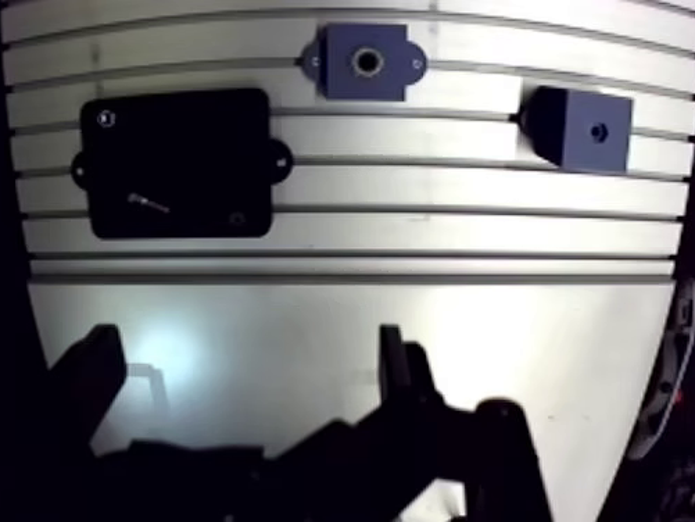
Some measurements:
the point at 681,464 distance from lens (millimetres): 1873
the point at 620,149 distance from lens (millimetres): 457
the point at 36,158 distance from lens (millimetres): 517
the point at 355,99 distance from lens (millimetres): 484
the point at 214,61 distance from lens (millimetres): 494
